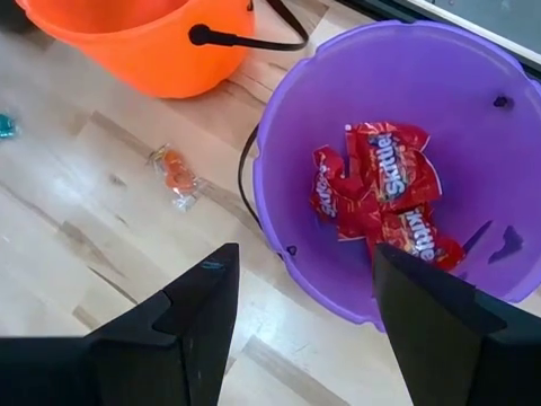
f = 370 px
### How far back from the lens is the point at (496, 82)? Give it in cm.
21.7 centimetres from the camera.

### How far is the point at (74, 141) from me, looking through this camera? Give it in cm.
It's 38.7 centimetres away.

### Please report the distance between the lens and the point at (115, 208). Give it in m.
Looks like 0.367 metres.

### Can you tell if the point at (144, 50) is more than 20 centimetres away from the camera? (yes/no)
yes

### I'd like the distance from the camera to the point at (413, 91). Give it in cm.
26.2 centimetres, roughly.

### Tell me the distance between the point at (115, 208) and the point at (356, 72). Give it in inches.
approx 10.3 inches

